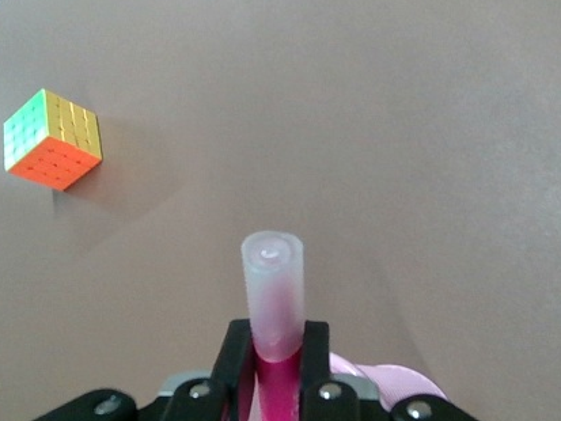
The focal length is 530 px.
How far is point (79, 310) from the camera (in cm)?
44.7
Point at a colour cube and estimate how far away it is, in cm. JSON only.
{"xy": [52, 135], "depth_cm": 45.5}
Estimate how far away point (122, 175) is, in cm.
47.5
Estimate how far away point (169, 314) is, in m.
0.393
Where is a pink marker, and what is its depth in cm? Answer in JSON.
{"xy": [272, 254], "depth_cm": 13.8}
